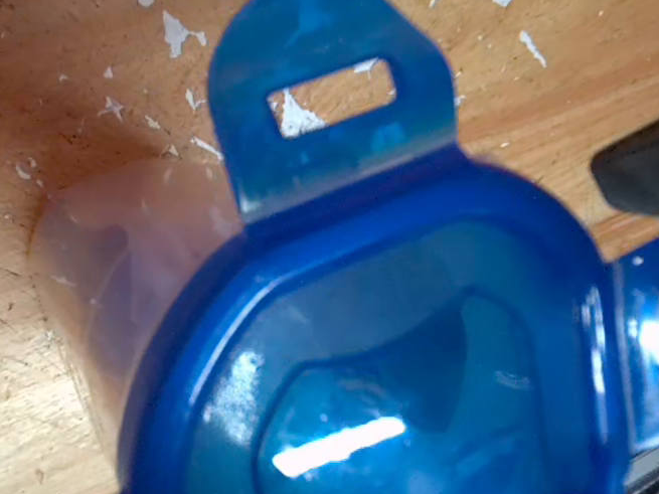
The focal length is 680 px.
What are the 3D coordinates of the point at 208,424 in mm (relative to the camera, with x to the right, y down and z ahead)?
(-16, 21, 86)

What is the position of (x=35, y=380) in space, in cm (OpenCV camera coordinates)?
(-9.7, 4.2, 20.9)

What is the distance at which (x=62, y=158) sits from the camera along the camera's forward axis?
203mm

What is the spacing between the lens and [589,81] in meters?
0.32

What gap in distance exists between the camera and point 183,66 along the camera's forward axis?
22.1 centimetres

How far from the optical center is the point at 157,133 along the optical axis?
0.719ft

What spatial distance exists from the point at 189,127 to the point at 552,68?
161 millimetres

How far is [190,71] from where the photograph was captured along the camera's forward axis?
0.22m

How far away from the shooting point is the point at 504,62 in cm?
29.4

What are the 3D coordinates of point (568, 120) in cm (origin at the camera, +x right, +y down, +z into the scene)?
(9.5, -5.0, 31.8)

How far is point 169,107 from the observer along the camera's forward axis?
0.722ft

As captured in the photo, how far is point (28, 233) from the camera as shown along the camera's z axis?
201 millimetres

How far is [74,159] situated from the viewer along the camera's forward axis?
205 millimetres
